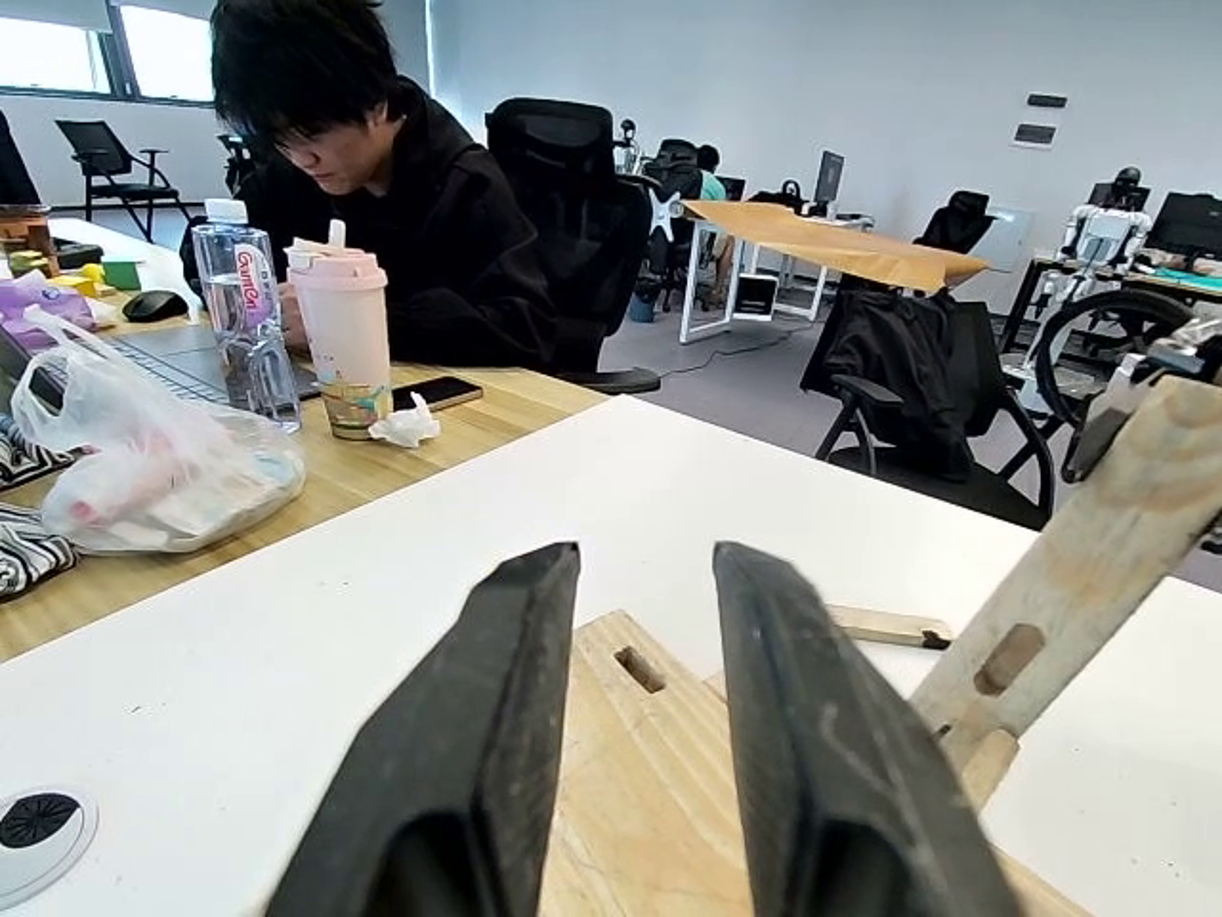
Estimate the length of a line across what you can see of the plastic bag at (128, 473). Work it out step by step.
Actual size: about 12.6 cm
Edge pixels: (90, 551), (169, 390)
Apparent size = sqrt((169 - 90)^2 + (551 - 390)^2) = 179 px
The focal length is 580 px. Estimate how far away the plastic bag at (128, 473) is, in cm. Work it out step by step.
Depth = focal length * actual size / apparent size = 580 * 12.6 / 179 = 40.8 cm
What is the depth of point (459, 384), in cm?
71.3
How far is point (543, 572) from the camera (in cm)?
7.9
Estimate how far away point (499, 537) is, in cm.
44.1
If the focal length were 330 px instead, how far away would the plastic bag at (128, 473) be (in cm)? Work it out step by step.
Depth = focal length * actual size / apparent size = 330 * 12.6 / 179 = 23.2 cm
